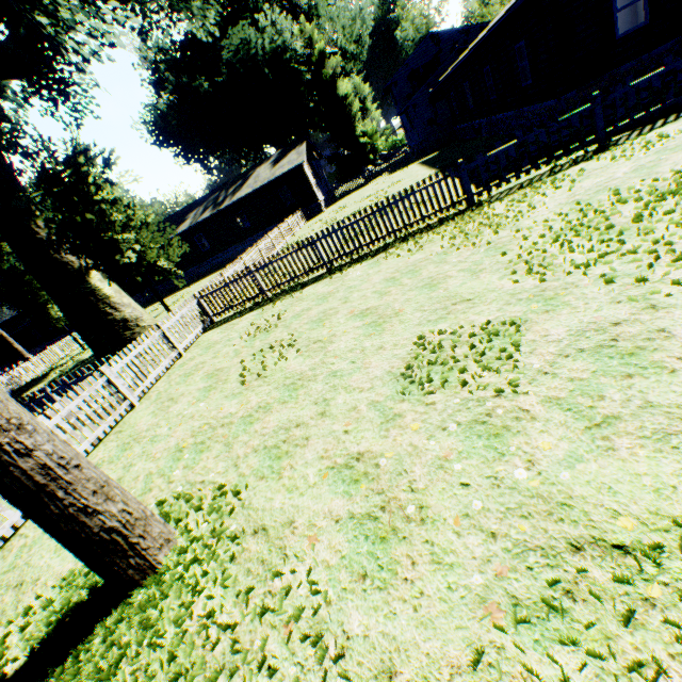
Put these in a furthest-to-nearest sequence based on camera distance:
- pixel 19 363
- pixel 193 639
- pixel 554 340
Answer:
pixel 19 363
pixel 554 340
pixel 193 639

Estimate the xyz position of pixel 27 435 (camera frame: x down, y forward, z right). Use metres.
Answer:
(0.86, 3.10, -2.85)

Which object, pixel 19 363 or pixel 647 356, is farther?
pixel 19 363

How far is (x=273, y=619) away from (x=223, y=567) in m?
0.90

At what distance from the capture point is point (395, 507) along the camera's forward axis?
10.0 feet

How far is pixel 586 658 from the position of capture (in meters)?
1.81

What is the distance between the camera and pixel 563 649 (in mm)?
1875

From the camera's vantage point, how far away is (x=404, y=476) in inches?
129

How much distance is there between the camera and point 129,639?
10.2 feet

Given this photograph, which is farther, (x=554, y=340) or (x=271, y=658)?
(x=554, y=340)

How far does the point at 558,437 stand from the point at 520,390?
2.26 ft

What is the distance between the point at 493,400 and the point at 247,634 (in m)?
3.04

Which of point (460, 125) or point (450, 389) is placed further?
point (460, 125)

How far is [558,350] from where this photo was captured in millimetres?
3748

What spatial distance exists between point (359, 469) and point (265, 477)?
1.30 m

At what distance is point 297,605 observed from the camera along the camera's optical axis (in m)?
2.73

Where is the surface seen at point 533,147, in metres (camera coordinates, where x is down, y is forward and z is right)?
(-5.44, 9.59, 5.41)

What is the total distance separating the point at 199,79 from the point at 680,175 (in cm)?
4243

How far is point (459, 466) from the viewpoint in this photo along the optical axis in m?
3.05

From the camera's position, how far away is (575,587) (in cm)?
206

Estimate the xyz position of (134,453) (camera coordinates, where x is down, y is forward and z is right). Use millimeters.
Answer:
(2160, 6551, -3961)

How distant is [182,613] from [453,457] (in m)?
2.85

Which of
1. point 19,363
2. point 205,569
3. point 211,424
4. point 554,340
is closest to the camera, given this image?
point 205,569
